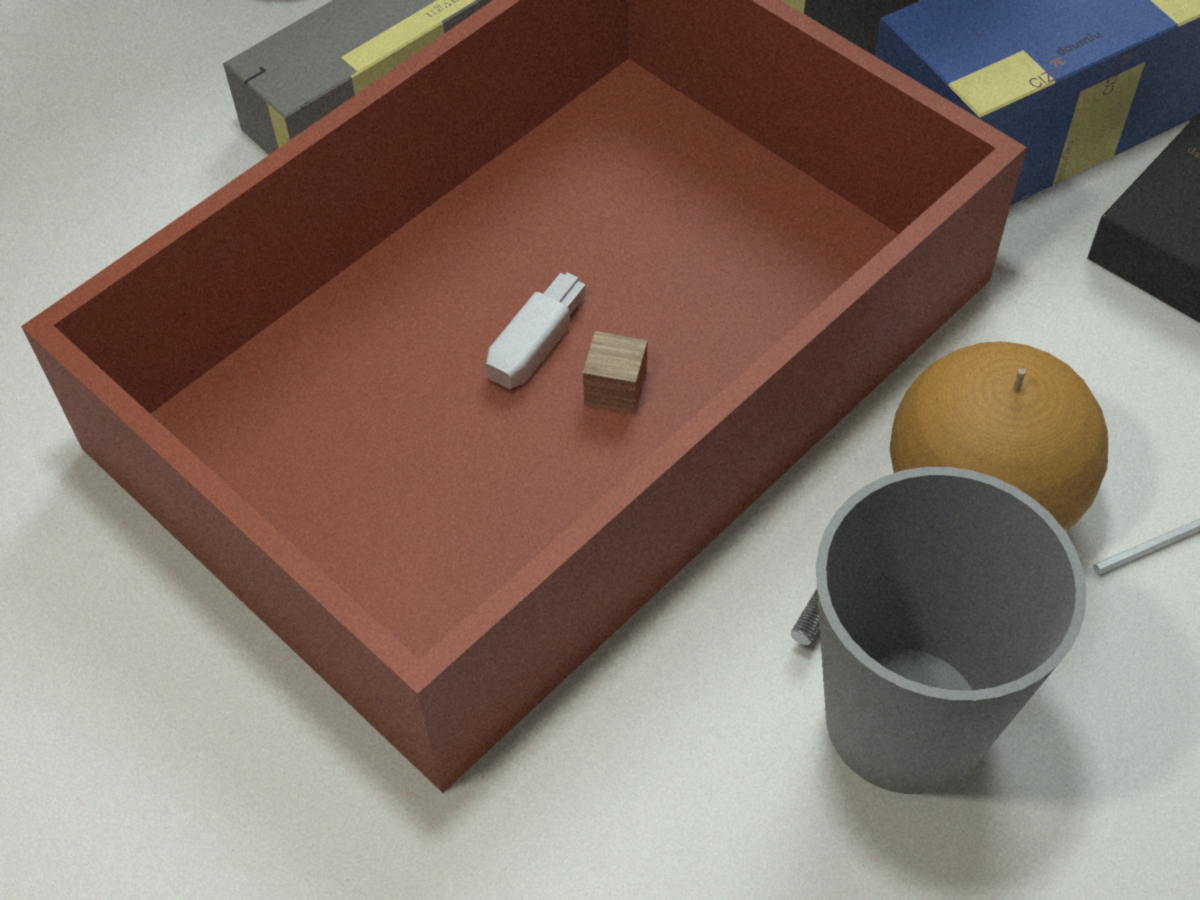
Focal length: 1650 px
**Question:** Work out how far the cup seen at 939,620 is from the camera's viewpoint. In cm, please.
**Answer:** 55.0 centimeters

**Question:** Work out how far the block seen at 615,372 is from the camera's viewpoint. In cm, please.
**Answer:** 61.1 centimeters

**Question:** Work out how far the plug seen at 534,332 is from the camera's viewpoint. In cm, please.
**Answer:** 62.9 centimeters

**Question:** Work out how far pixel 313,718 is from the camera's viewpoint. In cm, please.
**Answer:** 56.0 centimeters

